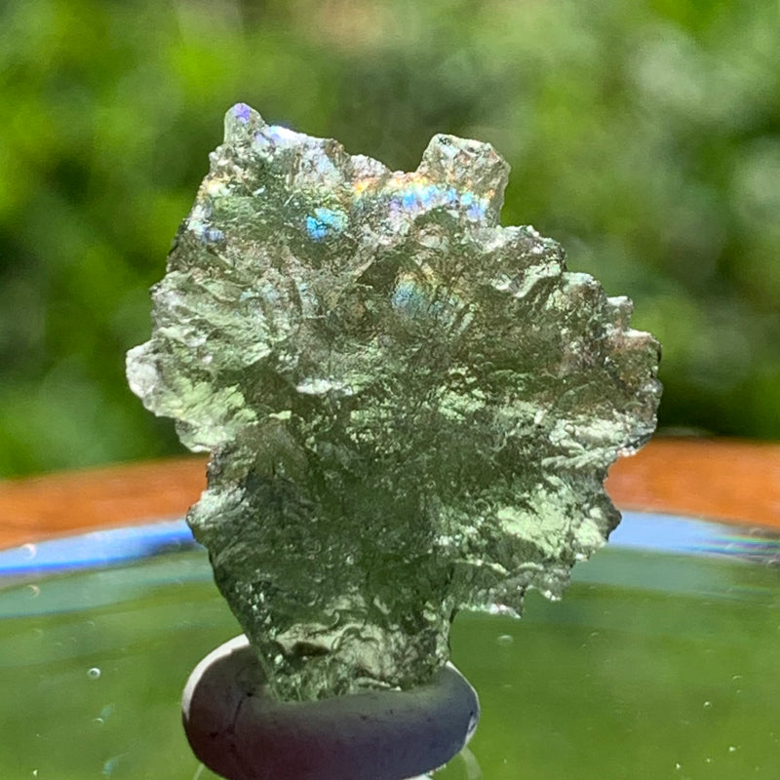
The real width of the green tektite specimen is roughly 20 mm.
